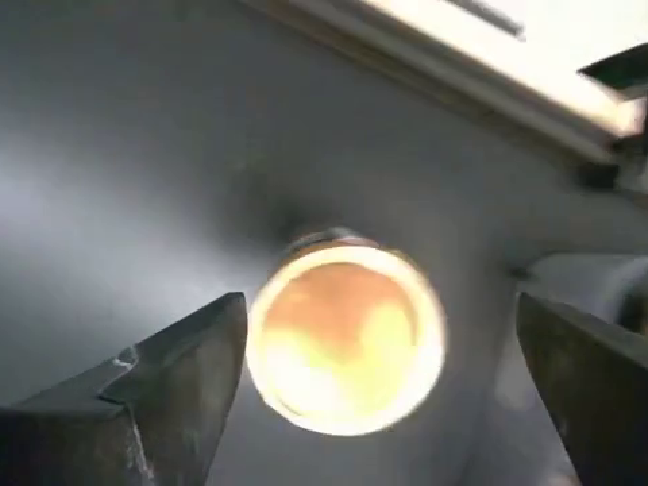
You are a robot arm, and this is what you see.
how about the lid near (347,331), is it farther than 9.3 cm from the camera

Yes.

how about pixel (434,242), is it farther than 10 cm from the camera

Yes.

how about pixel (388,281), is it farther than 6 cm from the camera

Yes.

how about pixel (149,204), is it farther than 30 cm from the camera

No.

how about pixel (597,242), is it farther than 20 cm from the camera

Yes.

